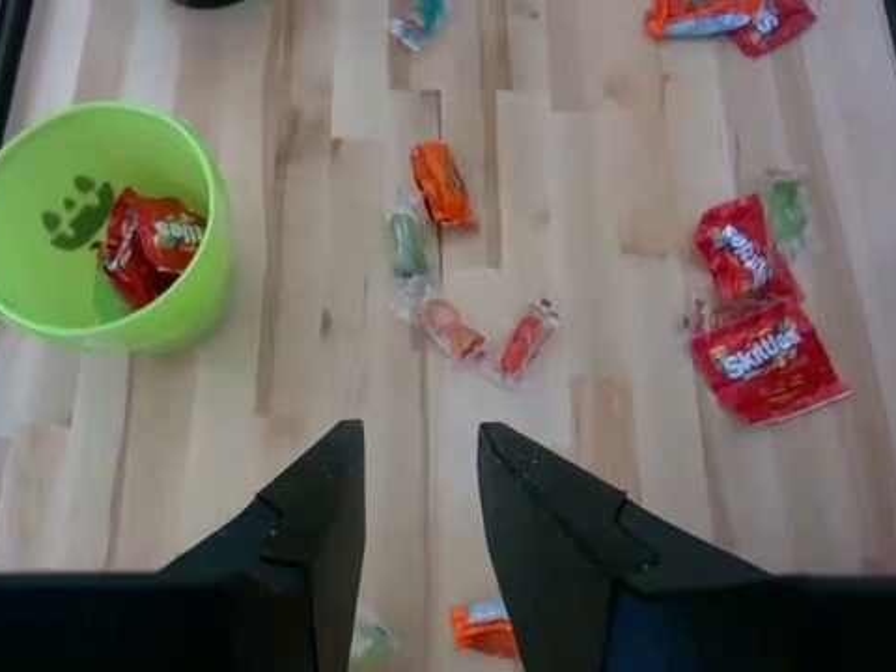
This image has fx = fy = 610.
Q: How far are the pincers' tips from the orange packet near 435,170?
Options: 19.5 cm | 10.2 cm | 37.3 cm | 71.5 cm
A: 37.3 cm
Q: Is the green cup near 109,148 left or right of the gripper, and by how much?
Options: right 18.1 cm | left 18.1 cm
A: left 18.1 cm
Q: How far is the red candy packet near 747,267 laterally from where the fingertips are?
Options: right 25.3 cm | left 25.3 cm
A: right 25.3 cm
Q: Tell me the distance from the viewpoint to the green cup.
Options: 160.7 cm | 79.4 cm | 19.4 cm | 39.3 cm
A: 39.3 cm
Q: Project the fingertip-to-red candy packet near 747,267 vector onto the approach axis: how long is it?
Options: 59.9 cm | 31.7 cm
A: 31.7 cm
